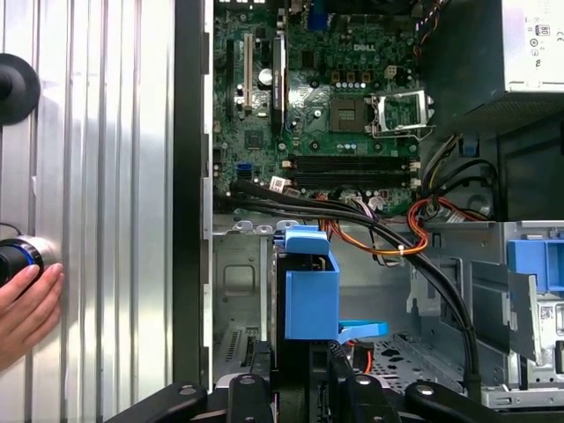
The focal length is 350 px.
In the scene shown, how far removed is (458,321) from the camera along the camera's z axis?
295mm

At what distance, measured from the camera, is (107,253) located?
0.41 meters

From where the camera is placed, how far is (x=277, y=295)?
5.30 inches

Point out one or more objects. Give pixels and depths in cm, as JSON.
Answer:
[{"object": "blue bracket", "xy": [308, 291], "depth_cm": 12.6}]

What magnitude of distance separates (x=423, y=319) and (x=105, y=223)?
15.40 inches

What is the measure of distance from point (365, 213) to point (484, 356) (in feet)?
0.54

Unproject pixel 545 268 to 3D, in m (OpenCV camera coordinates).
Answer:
(0.198, 0.040, 0.258)

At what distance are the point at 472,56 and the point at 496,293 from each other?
0.703 feet

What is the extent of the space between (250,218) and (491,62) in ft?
0.90

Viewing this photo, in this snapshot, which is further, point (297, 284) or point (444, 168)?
point (444, 168)

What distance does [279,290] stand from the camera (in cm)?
13.4

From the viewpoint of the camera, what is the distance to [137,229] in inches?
16.14

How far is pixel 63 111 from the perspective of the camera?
0.41 m

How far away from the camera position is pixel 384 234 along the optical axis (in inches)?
13.56

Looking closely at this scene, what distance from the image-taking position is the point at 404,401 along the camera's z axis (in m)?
0.11

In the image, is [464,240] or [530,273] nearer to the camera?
[530,273]

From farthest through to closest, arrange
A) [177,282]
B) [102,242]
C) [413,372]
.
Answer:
[102,242] → [413,372] → [177,282]

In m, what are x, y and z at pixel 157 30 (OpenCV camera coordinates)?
(-0.152, -0.226, 0.421)
